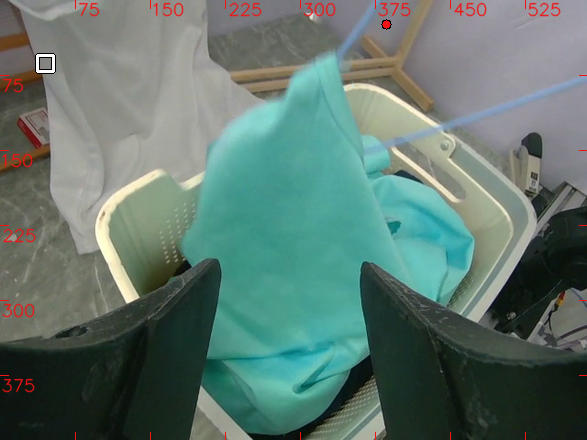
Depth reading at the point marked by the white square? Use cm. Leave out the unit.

36.1

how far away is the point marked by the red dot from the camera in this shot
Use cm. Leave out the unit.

82.1

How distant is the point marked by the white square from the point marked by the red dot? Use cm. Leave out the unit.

72.0

